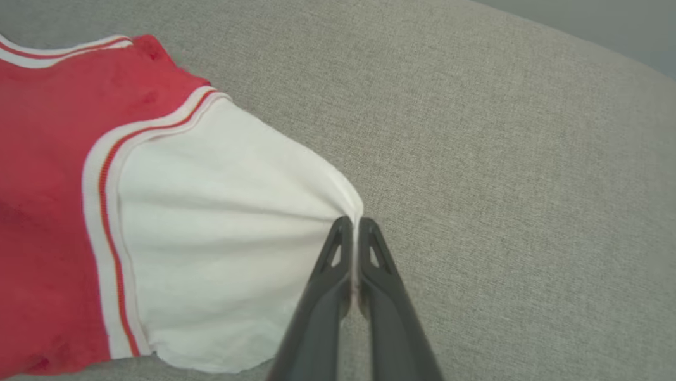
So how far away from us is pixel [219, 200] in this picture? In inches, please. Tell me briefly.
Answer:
The estimated depth of pixel [219, 200] from the camera is 5.7 inches.
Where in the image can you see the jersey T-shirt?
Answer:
[16, 191]
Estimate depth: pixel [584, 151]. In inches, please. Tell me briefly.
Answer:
Pixel [584, 151] is at a depth of 8.8 inches.
